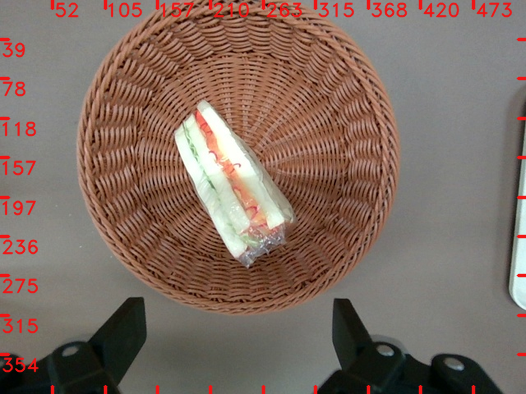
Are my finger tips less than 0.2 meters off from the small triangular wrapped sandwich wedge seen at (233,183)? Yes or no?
yes
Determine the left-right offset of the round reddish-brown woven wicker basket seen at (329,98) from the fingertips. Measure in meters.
right 0.076
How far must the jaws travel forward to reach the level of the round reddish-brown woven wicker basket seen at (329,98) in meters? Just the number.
0.172
